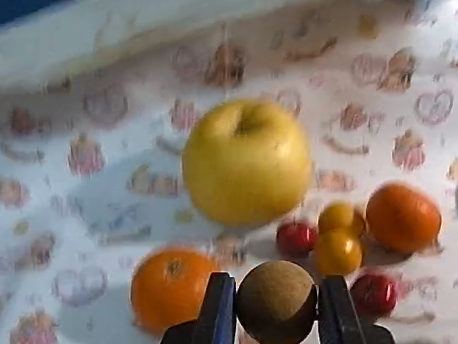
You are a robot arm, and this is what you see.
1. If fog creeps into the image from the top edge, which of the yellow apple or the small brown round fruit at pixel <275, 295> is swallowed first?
The yellow apple
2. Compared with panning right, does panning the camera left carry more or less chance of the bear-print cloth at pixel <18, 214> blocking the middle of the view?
More
